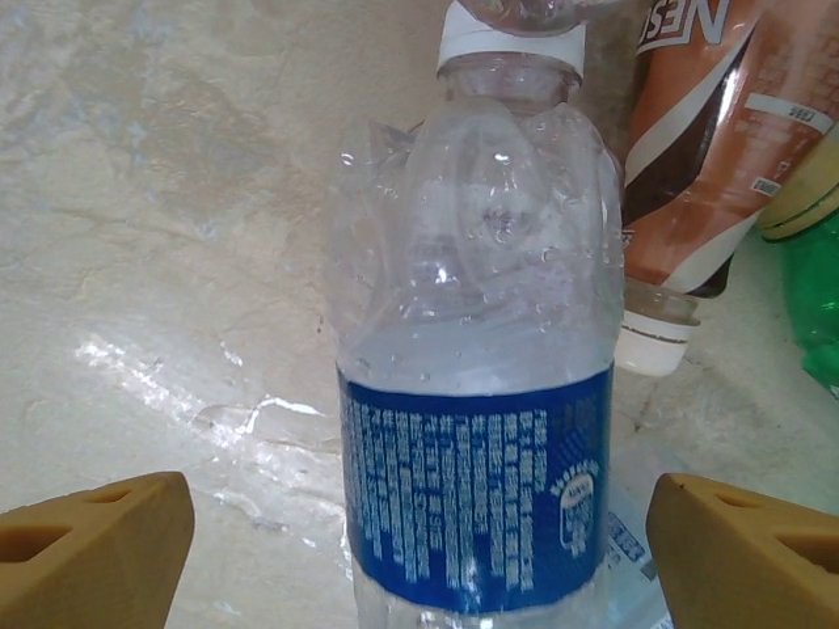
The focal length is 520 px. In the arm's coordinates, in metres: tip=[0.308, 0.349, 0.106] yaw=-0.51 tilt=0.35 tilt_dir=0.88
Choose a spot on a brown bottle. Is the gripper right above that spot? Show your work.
Brown bottle: at (695, 157)
Where the gripper would land: (420, 497)
Offset right in the picture ≈ 0.075 m
Offset up in the picture ≈ 0.068 m
Picture right, in the arm's axes = (cos(yaw), sin(yaw)) = (cos(-0.51), sin(-0.51)) = (0.873, -0.488)
Picture up, in the arm's axes = (-sin(yaw), cos(yaw)) = (0.488, 0.873)
Move = offset right * picture right + offset up * picture up = 0.075 * (0.873, -0.488) + 0.068 * (0.488, 0.873) = (0.099, 0.023) m
Goal = tip + move = (0.308, 0.349) + (0.099, 0.023) = (0.407, 0.372) m
Length of the move = sqrt(0.099^2 + 0.023^2) = 0.102 m
Lined up (within 0.02 m)? 0.102 >= 0.02, so no
